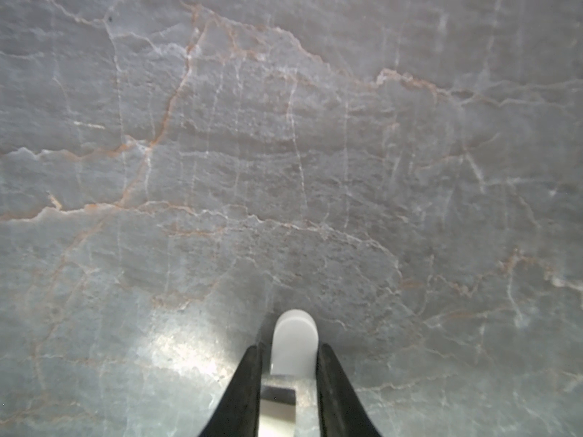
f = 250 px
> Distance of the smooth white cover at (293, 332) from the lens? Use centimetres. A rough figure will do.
9 cm
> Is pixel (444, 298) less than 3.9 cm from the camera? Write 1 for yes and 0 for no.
0
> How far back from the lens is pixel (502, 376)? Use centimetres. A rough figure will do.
10 cm
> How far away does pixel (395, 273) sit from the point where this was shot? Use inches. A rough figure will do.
4 in
